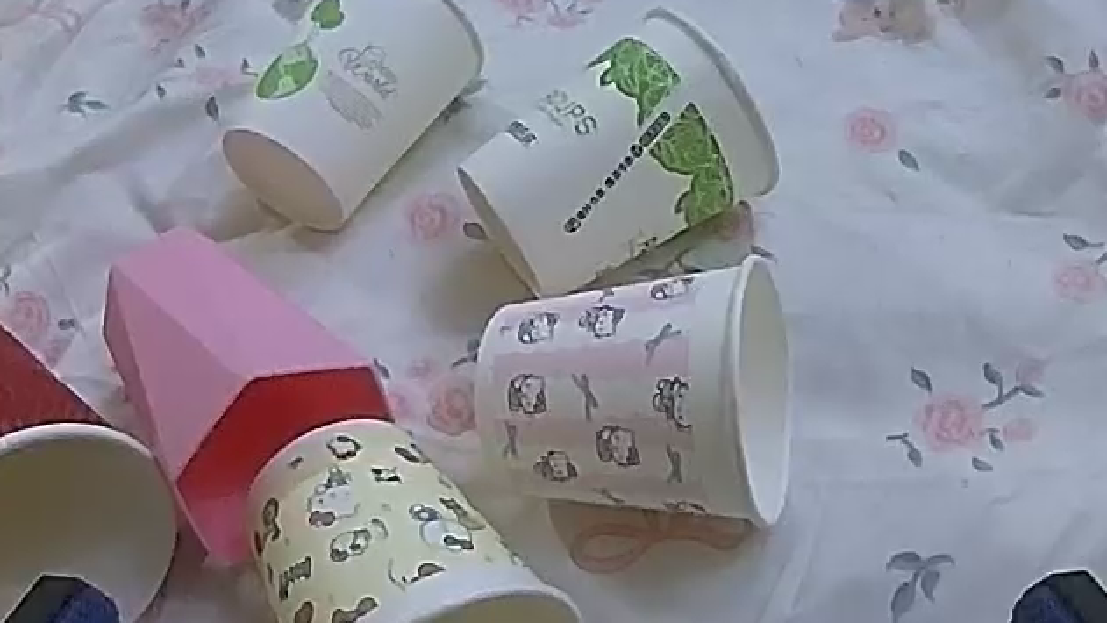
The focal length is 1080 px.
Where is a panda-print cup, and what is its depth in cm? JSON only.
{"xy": [651, 397], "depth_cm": 25.3}
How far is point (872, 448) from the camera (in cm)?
29.9
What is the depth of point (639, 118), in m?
0.314
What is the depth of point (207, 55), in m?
0.438
